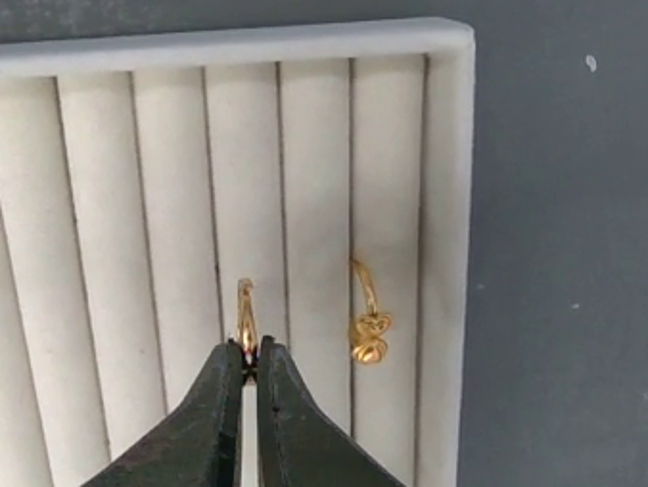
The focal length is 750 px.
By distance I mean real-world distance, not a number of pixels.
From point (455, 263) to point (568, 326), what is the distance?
0.06 meters

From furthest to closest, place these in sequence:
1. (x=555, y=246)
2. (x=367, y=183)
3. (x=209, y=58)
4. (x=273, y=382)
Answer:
(x=555, y=246) → (x=367, y=183) → (x=209, y=58) → (x=273, y=382)

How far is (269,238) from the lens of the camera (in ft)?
0.55

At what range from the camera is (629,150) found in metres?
0.19

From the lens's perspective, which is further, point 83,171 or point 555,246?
point 555,246

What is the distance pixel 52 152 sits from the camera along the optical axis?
0.15 meters

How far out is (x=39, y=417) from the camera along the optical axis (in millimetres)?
173

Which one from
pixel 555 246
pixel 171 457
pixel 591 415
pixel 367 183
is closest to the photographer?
pixel 171 457

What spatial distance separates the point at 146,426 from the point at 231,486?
10.5cm

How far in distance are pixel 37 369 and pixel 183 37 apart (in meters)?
0.08

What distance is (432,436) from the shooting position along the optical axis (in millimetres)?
185

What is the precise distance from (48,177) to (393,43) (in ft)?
0.25

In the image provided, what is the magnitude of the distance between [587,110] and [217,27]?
91mm

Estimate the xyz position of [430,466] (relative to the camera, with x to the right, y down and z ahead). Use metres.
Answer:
(0.026, 0.056, 0.188)

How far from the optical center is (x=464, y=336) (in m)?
0.20

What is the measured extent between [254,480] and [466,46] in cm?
9.0

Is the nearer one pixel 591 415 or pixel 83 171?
pixel 83 171

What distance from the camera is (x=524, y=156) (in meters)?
0.19

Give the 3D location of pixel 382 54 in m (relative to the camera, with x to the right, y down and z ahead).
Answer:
(0.011, -0.037, 0.149)

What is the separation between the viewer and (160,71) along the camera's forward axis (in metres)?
0.15

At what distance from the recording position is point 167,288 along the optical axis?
6.56 inches

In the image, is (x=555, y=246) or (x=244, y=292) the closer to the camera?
(x=244, y=292)

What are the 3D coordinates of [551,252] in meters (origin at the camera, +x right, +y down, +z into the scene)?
(0.058, 0.002, 0.198)
